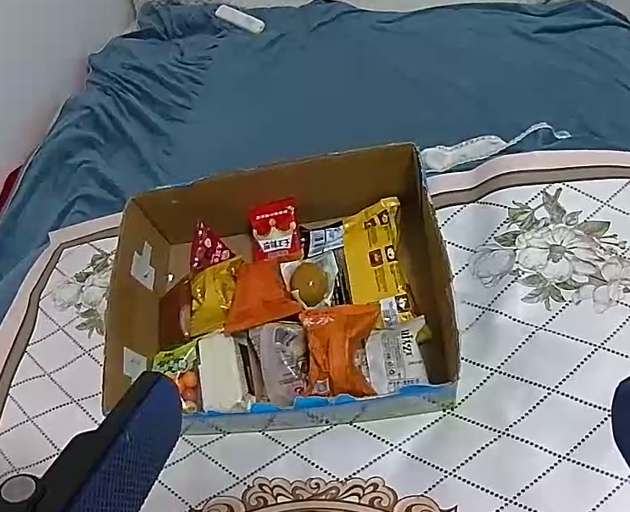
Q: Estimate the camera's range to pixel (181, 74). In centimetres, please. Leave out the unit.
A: 123.2
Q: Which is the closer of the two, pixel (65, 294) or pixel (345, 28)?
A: pixel (65, 294)
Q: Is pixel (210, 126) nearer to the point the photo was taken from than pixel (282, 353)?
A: No
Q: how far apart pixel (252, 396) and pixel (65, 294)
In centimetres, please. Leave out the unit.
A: 28.7
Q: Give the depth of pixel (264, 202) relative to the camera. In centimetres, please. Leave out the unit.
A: 57.1
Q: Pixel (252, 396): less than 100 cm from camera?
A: Yes
